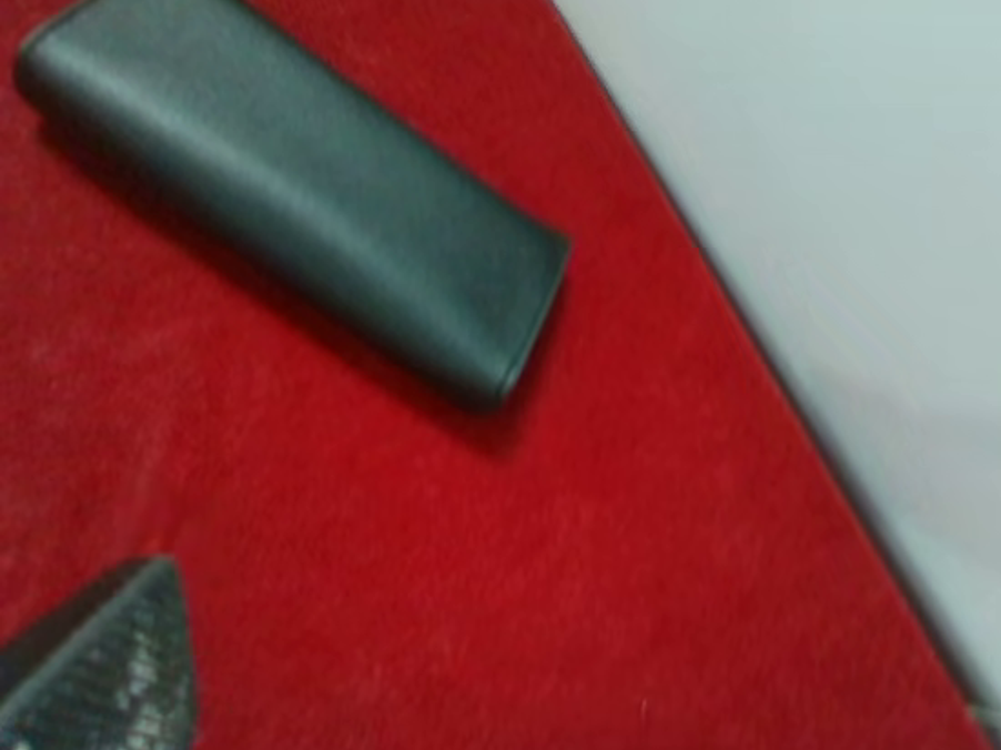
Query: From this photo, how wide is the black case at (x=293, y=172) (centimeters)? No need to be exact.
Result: around 7 centimeters
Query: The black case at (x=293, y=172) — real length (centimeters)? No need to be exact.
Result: around 17 centimeters
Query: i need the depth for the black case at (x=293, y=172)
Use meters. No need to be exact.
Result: around 0.35 meters
